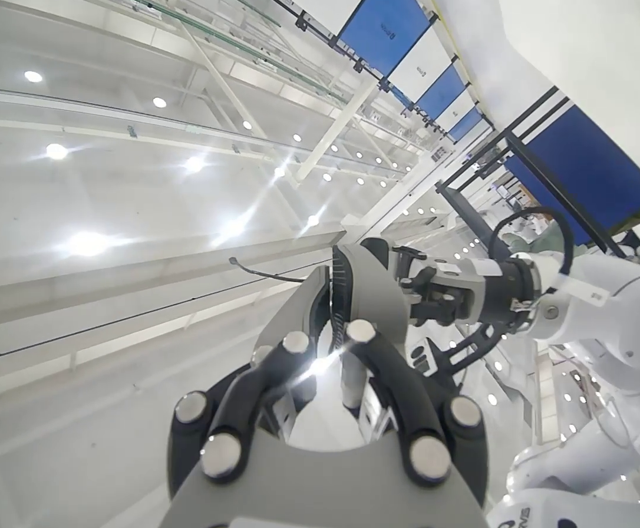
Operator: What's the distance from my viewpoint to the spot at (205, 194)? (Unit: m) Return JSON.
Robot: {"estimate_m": 5.32}
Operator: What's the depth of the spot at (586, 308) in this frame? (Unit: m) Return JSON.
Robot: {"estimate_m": 0.21}
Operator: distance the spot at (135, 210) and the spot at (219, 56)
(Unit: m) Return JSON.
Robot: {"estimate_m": 3.26}
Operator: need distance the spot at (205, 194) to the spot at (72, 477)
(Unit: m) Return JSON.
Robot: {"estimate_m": 5.12}
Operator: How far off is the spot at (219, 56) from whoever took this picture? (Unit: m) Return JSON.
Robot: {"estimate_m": 5.18}
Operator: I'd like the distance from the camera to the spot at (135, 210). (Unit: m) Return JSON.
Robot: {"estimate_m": 4.77}
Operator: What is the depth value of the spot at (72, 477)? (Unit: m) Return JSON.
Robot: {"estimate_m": 3.98}
